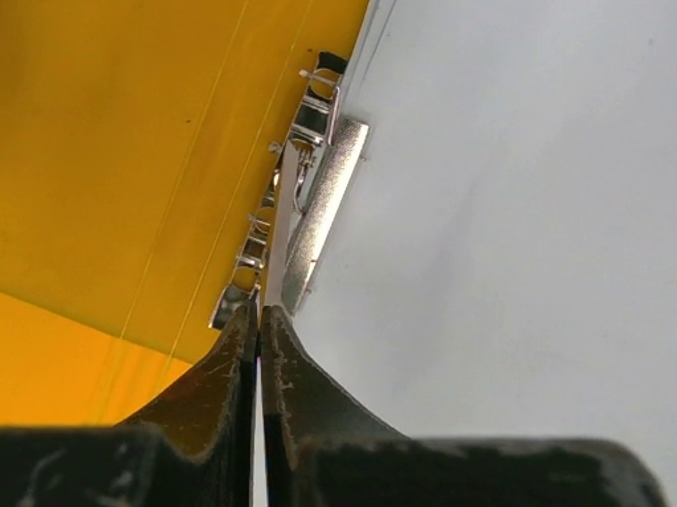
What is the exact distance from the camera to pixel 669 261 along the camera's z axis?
0.213 meters

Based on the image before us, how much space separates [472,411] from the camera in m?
0.219

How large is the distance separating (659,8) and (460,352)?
129 mm

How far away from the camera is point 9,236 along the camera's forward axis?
7.21 inches

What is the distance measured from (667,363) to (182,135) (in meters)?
0.193

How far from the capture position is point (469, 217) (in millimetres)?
200

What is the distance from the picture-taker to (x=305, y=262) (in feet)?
0.643

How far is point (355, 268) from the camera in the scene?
0.200 meters

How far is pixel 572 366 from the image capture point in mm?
220

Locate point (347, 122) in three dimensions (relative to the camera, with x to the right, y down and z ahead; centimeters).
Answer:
(0.2, -4.3, 18.6)

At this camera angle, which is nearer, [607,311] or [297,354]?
[297,354]

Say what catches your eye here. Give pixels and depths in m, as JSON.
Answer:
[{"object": "lighter orange pocket", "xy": [58, 367], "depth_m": 0.197}, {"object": "metal clip", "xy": [297, 208], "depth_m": 0.190}]

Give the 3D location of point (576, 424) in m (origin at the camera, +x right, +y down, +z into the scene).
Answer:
(0.088, 0.064, 0.226)

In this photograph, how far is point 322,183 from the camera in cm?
19.0

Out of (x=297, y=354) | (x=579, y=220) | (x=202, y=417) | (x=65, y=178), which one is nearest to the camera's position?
(x=202, y=417)

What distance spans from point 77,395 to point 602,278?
19.2cm

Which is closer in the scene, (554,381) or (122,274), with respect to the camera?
(122,274)

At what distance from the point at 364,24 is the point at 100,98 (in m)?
0.088
